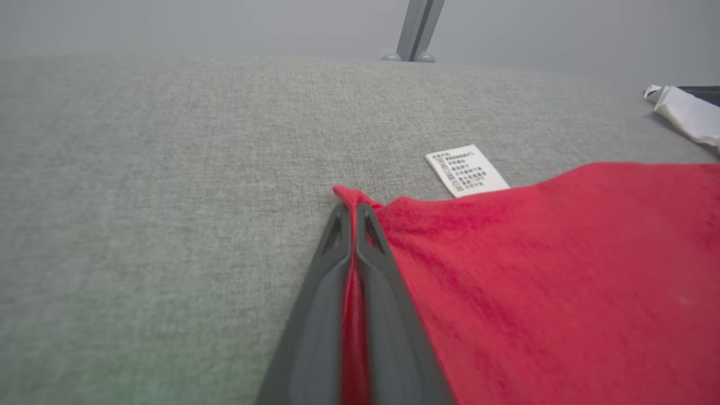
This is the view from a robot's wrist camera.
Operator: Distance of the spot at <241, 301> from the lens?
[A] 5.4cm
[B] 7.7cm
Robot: B
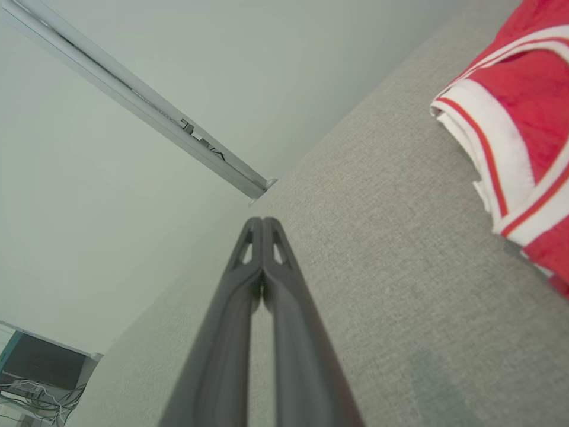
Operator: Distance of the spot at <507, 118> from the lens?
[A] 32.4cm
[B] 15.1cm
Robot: B
